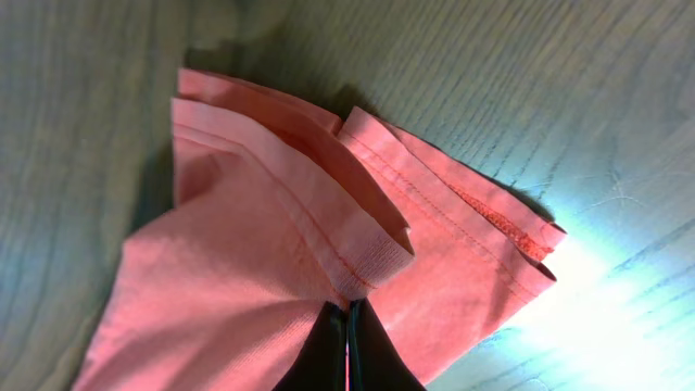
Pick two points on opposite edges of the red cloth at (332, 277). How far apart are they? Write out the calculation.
True size ≈ 21.5 cm
Opposite edges: (139, 230), (505, 319)
Size in pixels = √((505 - 139)² + (319 - 230)²) = 377 px
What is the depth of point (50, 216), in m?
0.22
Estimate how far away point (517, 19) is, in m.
0.15
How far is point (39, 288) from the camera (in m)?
0.24
